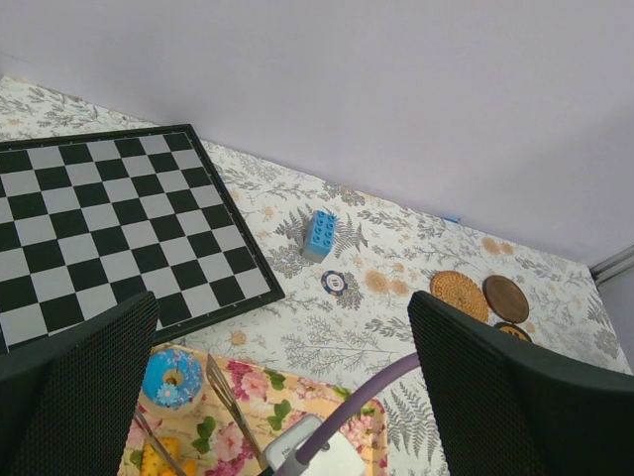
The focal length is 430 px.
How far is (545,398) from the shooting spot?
7.3 cm

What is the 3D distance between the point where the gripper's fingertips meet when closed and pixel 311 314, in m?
0.428

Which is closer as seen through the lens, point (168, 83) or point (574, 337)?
point (168, 83)

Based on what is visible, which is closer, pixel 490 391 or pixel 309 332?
pixel 490 391

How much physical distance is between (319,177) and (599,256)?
0.614 metres

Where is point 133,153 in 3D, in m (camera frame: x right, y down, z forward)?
(-0.255, -0.118, 0.575)

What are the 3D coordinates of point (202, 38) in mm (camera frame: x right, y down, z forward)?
(-149, -259, 545)

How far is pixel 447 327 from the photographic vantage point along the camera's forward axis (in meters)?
0.117

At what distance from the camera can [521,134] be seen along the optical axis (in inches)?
25.99

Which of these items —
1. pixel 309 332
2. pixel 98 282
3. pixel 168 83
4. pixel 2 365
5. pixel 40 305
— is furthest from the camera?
pixel 168 83

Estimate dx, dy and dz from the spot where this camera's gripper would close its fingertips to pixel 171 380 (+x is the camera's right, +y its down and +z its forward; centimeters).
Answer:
(-13.7, 12.4, 27.3)

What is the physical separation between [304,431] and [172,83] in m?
0.522

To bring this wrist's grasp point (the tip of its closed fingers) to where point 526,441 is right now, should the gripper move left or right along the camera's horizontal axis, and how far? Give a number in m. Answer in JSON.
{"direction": "right", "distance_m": 0.049}

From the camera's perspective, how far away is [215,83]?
0.597 m

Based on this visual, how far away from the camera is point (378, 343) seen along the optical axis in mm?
586

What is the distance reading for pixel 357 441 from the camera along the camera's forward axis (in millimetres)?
491

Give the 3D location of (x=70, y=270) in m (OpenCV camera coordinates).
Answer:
(-0.271, 0.035, 0.450)

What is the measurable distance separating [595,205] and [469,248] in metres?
0.232

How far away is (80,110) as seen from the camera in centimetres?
60.7

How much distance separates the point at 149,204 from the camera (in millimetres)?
539

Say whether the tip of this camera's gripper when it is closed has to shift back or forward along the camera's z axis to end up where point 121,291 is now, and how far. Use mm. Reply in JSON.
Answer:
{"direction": "forward", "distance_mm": 313}

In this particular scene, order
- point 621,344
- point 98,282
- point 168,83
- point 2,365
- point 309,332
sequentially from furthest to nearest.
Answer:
point 621,344 > point 168,83 > point 309,332 > point 98,282 > point 2,365

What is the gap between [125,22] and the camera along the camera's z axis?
1.732 ft

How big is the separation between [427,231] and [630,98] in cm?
33.6

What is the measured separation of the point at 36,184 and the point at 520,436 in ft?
1.854

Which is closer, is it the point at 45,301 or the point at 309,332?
the point at 45,301

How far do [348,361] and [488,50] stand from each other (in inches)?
17.19
